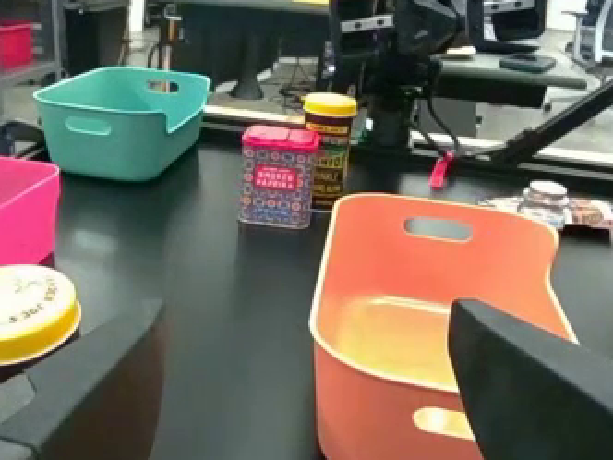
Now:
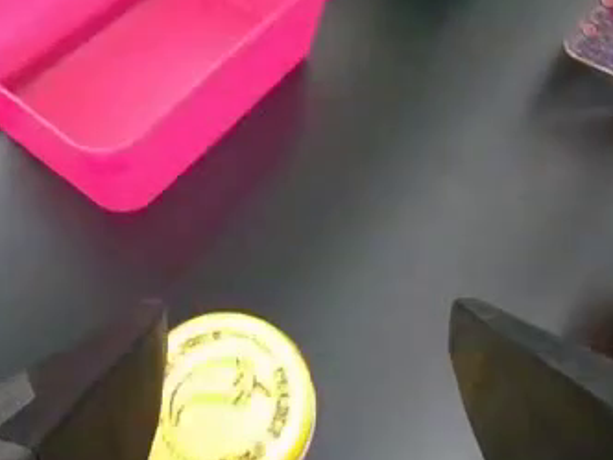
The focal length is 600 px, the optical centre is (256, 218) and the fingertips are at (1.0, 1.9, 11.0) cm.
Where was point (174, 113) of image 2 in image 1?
out of view
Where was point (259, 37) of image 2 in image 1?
[9, 210]
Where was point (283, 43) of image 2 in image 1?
[32, 225]
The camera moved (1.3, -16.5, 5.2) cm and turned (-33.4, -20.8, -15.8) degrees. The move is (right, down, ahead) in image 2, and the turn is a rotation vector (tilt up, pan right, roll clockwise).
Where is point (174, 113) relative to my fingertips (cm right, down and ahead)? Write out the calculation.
Match in image 1: out of view, so can't triangulate
Estimated depth ≈ 26.7 cm
Right of the camera = (x − centre x) × depth ÷ focal length = (174 − 256) × 26.7 ÷ 600 = -3.6 cm
Down from the camera = (y − centre y) × depth ÷ focal length = (113 − 218) × 26.7 ÷ 600 = -4.7 cm
Offset = (right, down, depth) − fingertips = (-3.6, -4.7, 26.7) − (1.0, 1.9, 11.0) = (-4.6, -6.6, 15.7) cm
Between the fingers? no
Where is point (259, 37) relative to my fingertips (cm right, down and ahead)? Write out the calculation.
Match in image 1: (9, 210)
Lens distortion: small
With the camera's turn undone = (9, 210) rotated by (33.4, 20.8, 15.8) degrees = (283, -222)
Parallax in y = -222 − 37 = -259 px
Pixels from centre = -222 − 218 = -440 px
Depth = (focal length × move down − pixels from centre × move ahead) ÷ parallax = (600 × (-16.5) − (-440) × 5.2) ÷ (-259) = (-9900 − (-2288)) ÷ (-259) = -7612 ÷ (-259) = 29.4 cm
Right of the camera = (x − centre x) × depth ÷ focal length = (259 − 256) × 29.4 ÷ 600 = 0.1 cm
Down from the camera = (y − centre y) × depth ÷ focal length = (37 − 218) × 29.4 ÷ 600 = -8.9 cm
Offset = (right, down, depth) − fingertips = (0.1, -8.9, 29.4) − (1.0, 1.9, 11.0) = (-0.9, -10.8, 18.4) cm
Between the fingers? no
